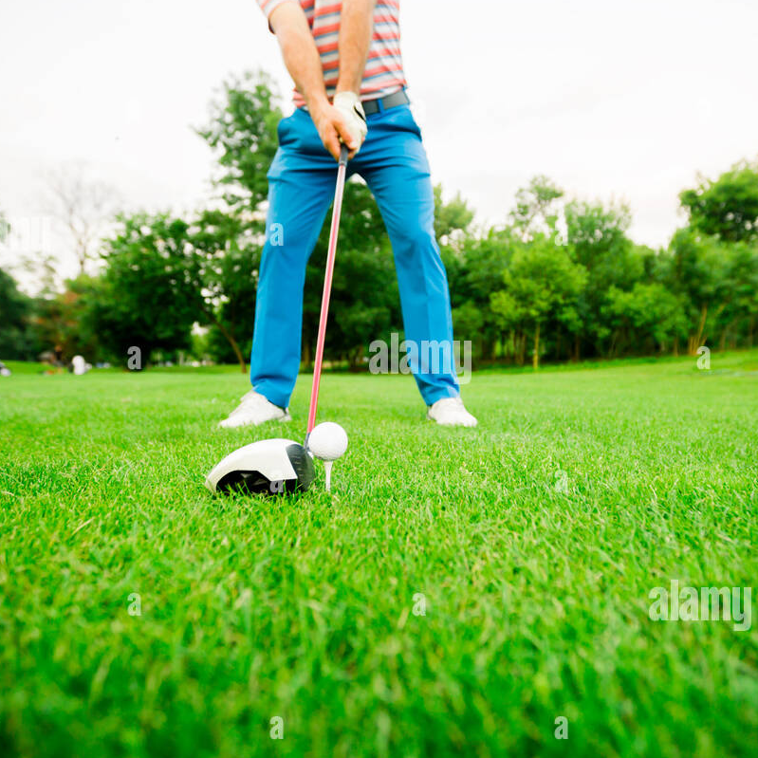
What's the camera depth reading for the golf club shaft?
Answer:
5.3 feet.
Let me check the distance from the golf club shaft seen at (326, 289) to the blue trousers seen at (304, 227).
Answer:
2.2 feet.
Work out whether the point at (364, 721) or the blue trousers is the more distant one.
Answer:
The blue trousers.
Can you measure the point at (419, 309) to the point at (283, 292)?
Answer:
1.6 feet.
